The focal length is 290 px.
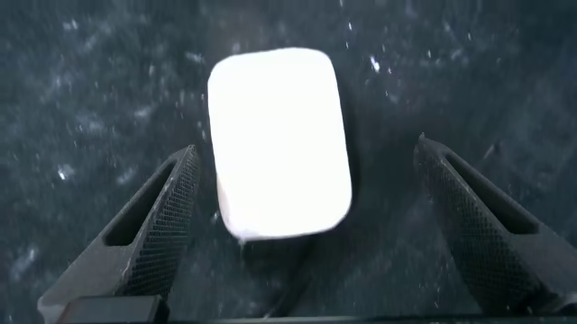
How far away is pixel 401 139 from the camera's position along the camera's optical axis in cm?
15.7

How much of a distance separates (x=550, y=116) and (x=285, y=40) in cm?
15.4

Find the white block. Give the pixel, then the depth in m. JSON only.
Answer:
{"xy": [278, 144], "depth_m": 0.133}

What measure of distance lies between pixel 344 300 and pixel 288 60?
0.398 ft

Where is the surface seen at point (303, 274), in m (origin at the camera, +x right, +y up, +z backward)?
(0.010, -0.057, -0.145)

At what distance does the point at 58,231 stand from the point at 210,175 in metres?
0.078

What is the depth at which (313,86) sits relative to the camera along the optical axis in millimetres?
136

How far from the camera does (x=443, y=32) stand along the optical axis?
166mm

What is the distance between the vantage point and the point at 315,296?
14.5 cm

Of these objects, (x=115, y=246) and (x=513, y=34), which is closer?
(x=115, y=246)

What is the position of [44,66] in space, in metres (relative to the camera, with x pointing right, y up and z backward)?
(-0.123, 0.049, -0.149)

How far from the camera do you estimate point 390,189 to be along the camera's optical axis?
153mm

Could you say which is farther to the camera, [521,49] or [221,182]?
[521,49]

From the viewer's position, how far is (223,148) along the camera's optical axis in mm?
132

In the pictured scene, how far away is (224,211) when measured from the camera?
0.131m

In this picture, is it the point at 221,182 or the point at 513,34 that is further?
the point at 513,34

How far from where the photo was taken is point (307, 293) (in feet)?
0.474

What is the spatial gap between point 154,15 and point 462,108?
17.6cm
